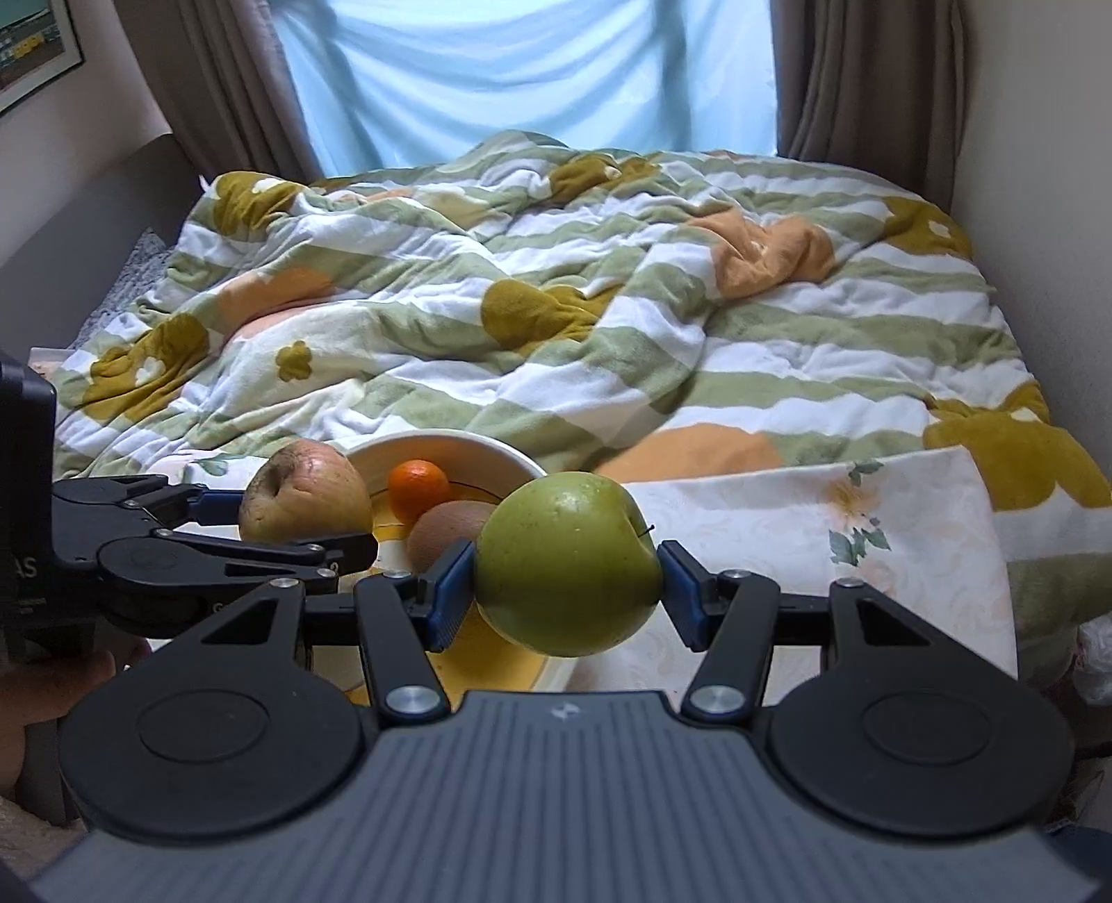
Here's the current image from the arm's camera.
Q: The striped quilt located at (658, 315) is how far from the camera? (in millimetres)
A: ~583 millimetres
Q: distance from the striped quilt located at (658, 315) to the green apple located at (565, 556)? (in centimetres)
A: ~50.6 centimetres
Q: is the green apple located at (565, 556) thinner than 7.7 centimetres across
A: Yes
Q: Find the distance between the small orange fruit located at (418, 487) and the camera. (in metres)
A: ~0.263 metres
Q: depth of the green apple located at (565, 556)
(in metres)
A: ~0.115 metres
